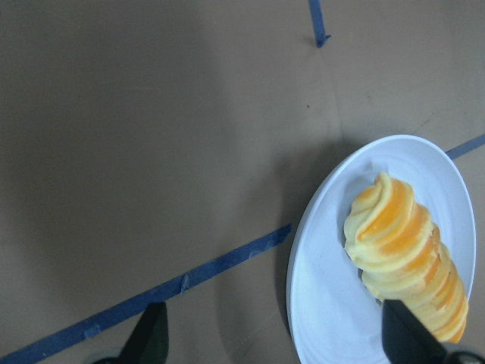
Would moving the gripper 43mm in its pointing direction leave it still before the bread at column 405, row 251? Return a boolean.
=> True
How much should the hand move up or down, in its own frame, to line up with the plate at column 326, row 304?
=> Move the gripper 4.0cm down.
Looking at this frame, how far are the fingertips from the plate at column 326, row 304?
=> 10.7cm.
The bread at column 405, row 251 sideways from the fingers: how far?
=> 9.1cm right, approximately.
